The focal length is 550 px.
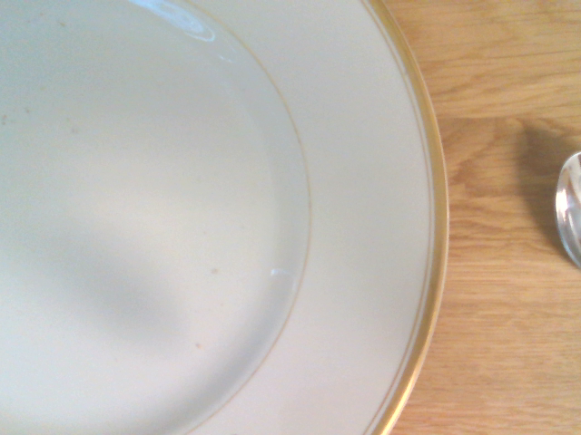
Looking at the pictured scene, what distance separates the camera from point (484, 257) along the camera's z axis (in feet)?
0.568

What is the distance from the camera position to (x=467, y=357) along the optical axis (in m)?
0.173

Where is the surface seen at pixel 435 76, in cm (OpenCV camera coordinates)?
(4.6, -4.3, 17.6)

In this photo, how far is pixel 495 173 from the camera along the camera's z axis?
6.84 inches

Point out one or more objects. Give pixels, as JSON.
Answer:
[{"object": "white-handled spoon", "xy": [571, 218]}]

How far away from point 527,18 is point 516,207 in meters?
0.060

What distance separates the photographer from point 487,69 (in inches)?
6.89

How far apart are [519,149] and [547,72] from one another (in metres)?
0.025

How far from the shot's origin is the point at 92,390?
0.578 ft

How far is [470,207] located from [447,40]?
5.4cm

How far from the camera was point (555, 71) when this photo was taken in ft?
0.567

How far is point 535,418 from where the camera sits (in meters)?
0.170

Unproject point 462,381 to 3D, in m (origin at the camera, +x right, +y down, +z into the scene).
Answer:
(0.053, 0.053, 0.173)

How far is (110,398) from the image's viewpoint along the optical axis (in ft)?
0.577
